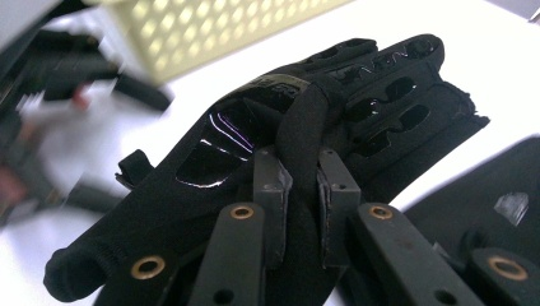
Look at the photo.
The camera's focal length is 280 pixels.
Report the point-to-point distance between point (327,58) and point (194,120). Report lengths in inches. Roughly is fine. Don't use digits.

five inches

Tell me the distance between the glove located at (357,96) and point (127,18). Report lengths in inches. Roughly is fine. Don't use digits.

seven inches

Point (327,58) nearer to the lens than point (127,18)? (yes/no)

yes

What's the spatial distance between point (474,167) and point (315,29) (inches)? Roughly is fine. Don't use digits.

seven inches

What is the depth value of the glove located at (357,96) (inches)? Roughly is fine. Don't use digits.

six inches

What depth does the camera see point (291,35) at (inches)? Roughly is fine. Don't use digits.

eleven inches

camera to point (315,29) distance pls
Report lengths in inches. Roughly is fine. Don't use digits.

eleven inches

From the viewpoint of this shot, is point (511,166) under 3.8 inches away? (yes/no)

no

